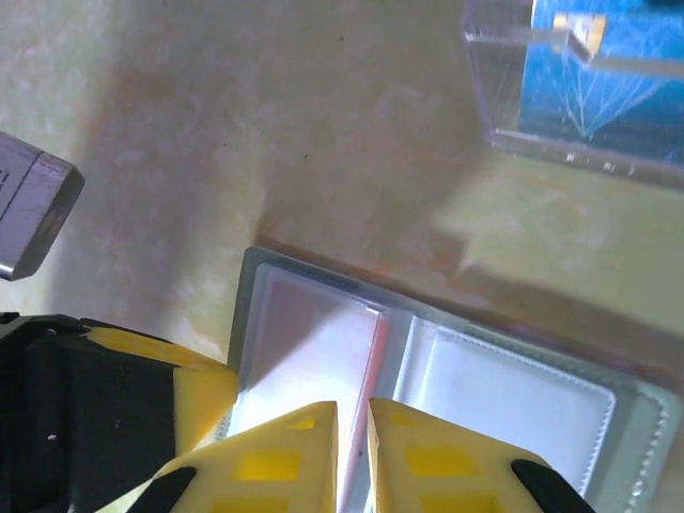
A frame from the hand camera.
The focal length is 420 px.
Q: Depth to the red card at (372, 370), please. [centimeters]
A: 14.9cm.
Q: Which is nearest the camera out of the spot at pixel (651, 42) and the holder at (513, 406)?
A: The spot at pixel (651, 42).
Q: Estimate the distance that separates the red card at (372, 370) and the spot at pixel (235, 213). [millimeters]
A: 100mm.
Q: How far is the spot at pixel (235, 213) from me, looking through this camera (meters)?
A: 0.198m.
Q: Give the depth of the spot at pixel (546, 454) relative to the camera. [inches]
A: 4.8in.
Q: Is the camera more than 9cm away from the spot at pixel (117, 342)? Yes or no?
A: Yes.
